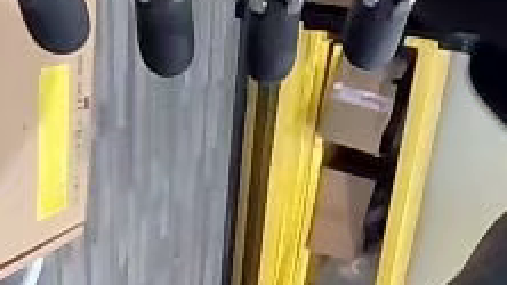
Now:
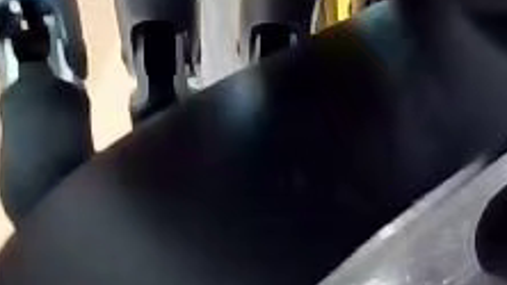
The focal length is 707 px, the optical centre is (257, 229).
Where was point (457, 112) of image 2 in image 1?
moved
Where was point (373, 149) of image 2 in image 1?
moved
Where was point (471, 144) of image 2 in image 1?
moved
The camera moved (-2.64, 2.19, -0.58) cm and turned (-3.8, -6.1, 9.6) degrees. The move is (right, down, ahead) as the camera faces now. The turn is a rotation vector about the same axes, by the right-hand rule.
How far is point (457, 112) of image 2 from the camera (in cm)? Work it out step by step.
In image 1: it moved, so can't triangulate
Depth ≈ 9.5 cm
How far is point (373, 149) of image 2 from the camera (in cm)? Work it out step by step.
In image 1: it moved, so can't triangulate
Depth ≈ 9.3 cm
